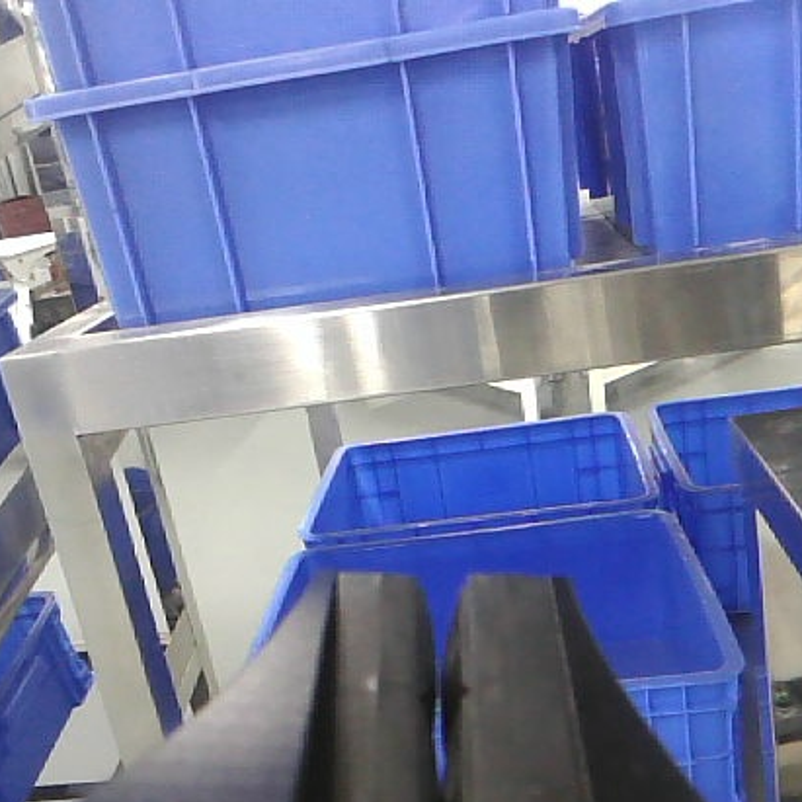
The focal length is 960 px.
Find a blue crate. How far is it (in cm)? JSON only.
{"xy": [406, 157], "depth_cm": 61.6}
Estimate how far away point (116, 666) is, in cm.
68.5
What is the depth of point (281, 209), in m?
0.633
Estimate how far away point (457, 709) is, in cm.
9.3
